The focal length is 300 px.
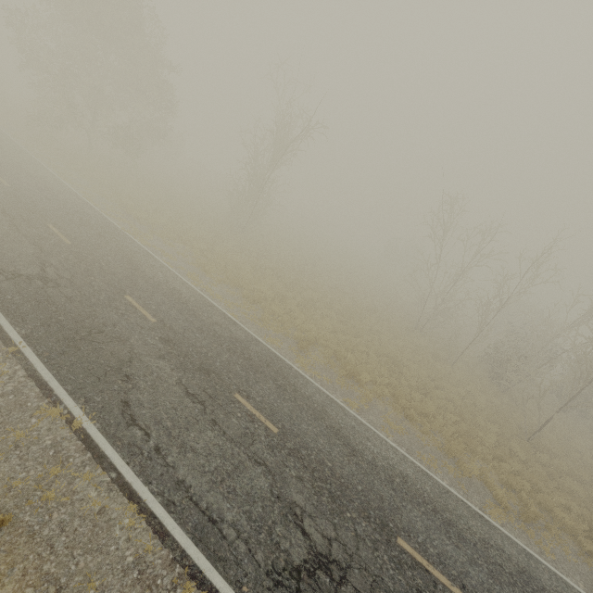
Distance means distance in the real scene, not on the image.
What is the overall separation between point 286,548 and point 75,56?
1345 inches

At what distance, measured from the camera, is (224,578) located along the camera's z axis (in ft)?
18.1

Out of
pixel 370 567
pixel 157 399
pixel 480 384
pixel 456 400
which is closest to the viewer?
pixel 370 567

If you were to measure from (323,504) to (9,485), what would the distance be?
6593 millimetres

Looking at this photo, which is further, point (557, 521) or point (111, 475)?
point (557, 521)

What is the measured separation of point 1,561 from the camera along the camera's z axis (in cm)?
462

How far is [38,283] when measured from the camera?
986 centimetres

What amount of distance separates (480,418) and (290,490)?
13927mm

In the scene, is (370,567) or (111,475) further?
(370,567)

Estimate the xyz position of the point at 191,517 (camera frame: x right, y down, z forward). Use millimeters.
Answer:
(-2168, 4556, 6113)

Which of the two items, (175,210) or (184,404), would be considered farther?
(175,210)

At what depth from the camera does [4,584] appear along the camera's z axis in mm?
4438

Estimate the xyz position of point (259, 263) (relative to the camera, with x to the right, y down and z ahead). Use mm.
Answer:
(-2762, -2482, 22375)

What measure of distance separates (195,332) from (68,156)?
23116 mm

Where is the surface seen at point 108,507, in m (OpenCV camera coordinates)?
(-3.63, 4.07, 5.73)

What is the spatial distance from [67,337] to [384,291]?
3032cm

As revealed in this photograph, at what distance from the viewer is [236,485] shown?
7039mm

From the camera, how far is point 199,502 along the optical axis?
252 inches

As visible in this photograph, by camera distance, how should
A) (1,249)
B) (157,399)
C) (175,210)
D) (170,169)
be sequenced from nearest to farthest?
(157,399) < (1,249) < (175,210) < (170,169)

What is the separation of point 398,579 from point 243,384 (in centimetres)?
637

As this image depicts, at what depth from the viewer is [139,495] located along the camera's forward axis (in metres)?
6.07
